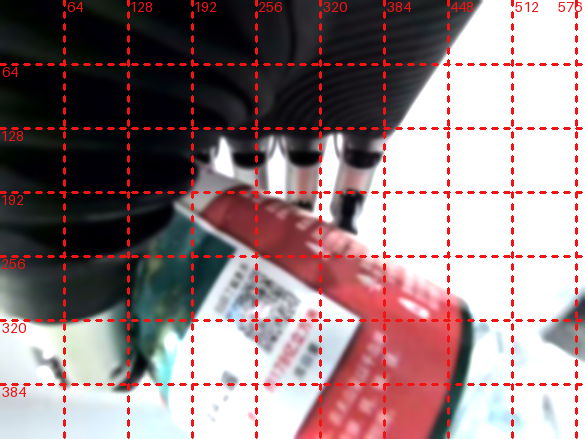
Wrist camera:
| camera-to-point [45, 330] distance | 2.5 in |
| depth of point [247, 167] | 5.1 in |
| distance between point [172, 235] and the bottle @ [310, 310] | 1.7 in |
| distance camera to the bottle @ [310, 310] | 2.7 in |
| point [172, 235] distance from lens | 3.1 in |
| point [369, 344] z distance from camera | 2.5 in |
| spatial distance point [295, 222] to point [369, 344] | 1.5 in |
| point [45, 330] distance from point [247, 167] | 3.7 in |
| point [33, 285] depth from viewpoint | 2.1 in |
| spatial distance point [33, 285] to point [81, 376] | 1.4 in |
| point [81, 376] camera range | 2.9 in |
